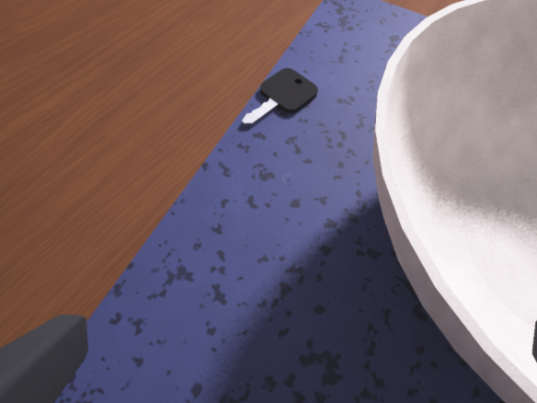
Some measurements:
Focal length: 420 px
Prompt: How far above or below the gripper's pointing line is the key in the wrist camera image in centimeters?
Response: 6.4 up

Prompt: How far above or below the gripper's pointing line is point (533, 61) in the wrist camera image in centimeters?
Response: 7.8 up

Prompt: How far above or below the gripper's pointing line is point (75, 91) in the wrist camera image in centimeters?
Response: 6.5 up

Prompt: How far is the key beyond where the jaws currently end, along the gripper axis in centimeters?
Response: 11.8

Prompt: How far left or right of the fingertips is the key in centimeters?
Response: 0.3 left

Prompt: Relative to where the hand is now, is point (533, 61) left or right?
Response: right

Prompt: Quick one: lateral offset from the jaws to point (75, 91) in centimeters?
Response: 10.4 left

